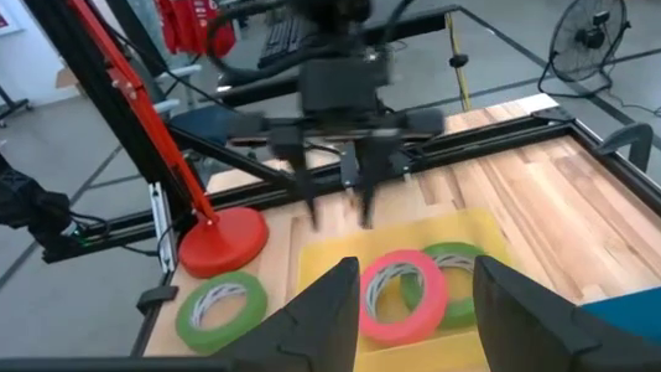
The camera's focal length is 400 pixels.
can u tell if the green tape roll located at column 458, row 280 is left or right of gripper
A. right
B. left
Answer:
A
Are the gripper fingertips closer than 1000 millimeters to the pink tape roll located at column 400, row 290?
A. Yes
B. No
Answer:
A
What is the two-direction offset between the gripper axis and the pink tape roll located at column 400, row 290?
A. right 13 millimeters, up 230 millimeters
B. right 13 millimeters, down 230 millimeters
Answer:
B
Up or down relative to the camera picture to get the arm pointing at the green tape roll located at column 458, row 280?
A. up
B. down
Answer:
B
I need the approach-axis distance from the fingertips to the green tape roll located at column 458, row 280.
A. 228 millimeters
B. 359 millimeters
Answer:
B
